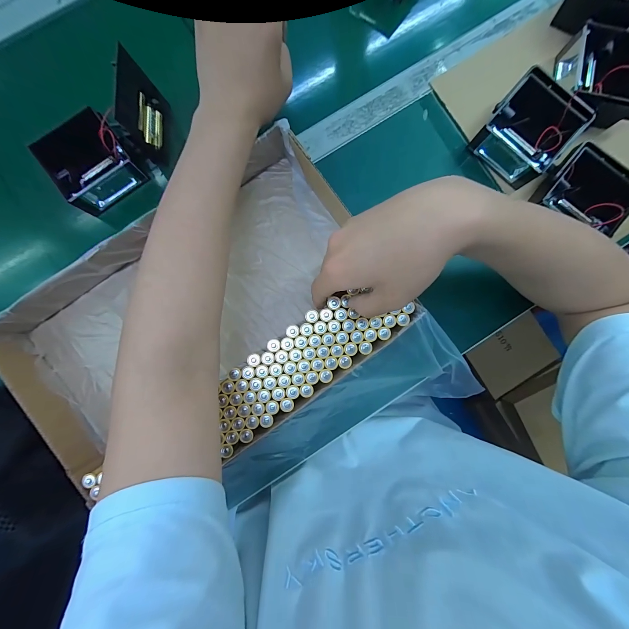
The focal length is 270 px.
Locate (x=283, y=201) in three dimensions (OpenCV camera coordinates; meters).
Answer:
(-0.039, -0.139, 0.336)

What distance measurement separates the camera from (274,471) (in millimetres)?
316

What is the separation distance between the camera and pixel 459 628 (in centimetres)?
14.3

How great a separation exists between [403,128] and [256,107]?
19.3 centimetres

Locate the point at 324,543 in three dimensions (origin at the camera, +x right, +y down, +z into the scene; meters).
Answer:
(0.009, 0.194, 0.232)

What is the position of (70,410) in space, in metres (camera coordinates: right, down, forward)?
(-0.270, 0.106, 0.301)

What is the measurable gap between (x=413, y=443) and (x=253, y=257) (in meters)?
0.300

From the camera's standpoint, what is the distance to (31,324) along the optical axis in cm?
31.5

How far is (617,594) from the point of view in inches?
5.56

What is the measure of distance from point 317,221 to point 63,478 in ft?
1.225

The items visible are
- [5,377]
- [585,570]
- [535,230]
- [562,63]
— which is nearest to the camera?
[585,570]

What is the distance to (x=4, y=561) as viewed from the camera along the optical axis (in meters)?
0.237

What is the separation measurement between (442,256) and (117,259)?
0.329 m

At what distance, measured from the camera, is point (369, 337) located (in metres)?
0.282

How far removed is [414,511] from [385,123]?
0.434 metres

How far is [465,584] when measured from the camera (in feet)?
0.541

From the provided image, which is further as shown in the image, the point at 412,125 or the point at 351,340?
the point at 412,125

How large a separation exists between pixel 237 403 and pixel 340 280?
164 millimetres

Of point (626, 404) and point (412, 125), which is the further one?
point (412, 125)

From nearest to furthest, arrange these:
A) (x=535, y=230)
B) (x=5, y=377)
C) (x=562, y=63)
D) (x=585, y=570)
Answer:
(x=585, y=570) < (x=535, y=230) < (x=5, y=377) < (x=562, y=63)

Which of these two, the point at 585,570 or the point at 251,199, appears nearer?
the point at 585,570

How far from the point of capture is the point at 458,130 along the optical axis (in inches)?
13.65

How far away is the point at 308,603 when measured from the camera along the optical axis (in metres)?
0.182
